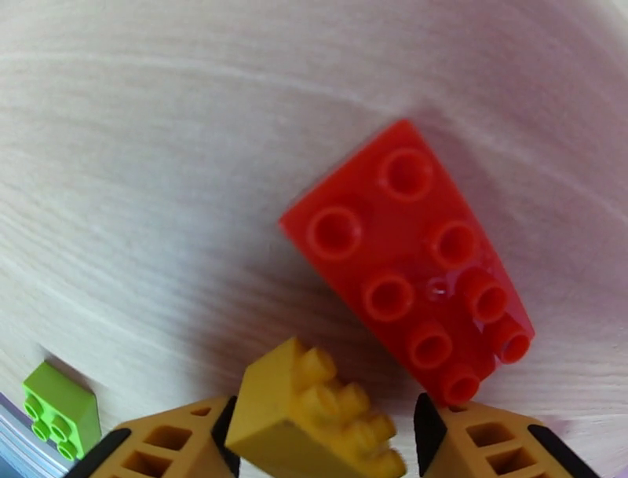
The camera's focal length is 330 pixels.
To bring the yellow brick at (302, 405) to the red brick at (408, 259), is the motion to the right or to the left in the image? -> Right
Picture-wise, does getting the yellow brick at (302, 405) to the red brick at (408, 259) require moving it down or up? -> Up
